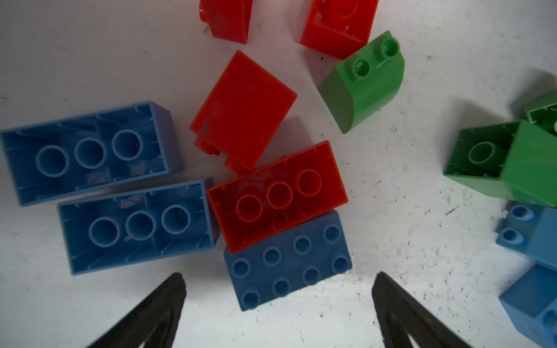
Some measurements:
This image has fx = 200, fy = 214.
So in this frame, is the gripper off to the right or the left of the green brick seen at (x=362, y=83)? Answer: left
Relative to the blue brick seen at (x=304, y=254), is the gripper on the left side? Write 1 for yes and 0 for no. Answer: 1
Picture-wise, does getting the green brick seen at (x=362, y=83) to the blue brick seen at (x=304, y=254) require moving it down or up? Answer: down
Is it true that advancing the gripper 21 millimeters would make its fingertips overshoot the green brick seen at (x=362, y=83)? Write 1 for yes and 0 for no. Answer: 0
Moving 30 millimeters along the pointing direction, do the gripper's fingertips undershoot the blue brick seen at (x=304, y=254)? Write 1 for yes and 0 for no. Answer: 0
